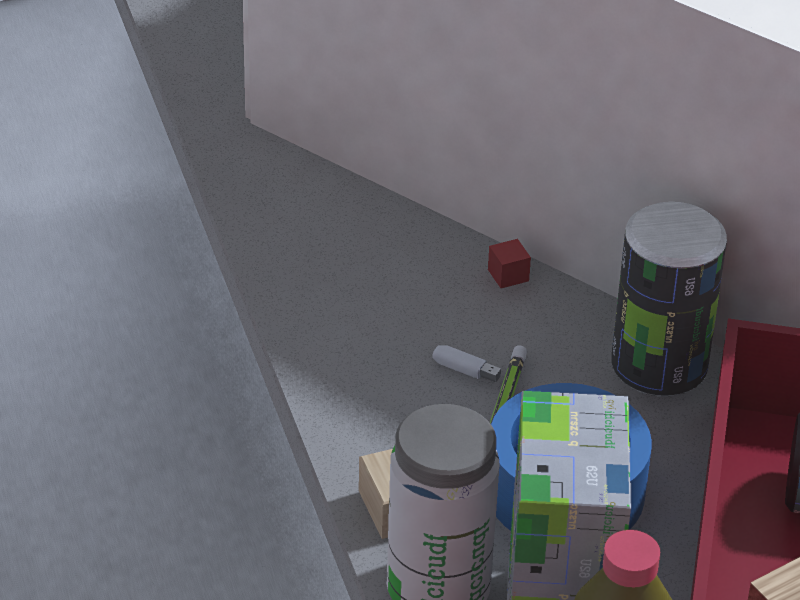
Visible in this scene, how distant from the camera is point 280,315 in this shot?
169.0 cm

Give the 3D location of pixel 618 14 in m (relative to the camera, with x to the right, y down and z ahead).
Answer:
(0.141, -0.184, 1.570)

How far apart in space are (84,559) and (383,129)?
3.019ft

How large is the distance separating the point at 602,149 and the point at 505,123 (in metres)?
0.080

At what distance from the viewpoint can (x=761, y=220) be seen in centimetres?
159.0

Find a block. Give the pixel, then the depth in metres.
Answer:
(509, 263), 1.705 metres

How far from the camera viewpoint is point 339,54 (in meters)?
1.753

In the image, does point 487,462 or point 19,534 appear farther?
point 19,534

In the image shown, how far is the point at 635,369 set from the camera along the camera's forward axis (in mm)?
1625

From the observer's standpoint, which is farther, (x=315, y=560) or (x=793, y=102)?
(x=315, y=560)

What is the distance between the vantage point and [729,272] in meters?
1.633

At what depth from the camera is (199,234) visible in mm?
2938

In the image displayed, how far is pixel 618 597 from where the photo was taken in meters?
1.315

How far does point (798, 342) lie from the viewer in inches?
62.16

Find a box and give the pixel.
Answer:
(567, 491)

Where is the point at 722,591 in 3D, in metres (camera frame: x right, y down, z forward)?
(0.199, 0.180, 1.503)

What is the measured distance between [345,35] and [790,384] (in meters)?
0.408

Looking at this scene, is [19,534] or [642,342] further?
[19,534]

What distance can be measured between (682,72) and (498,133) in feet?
0.582
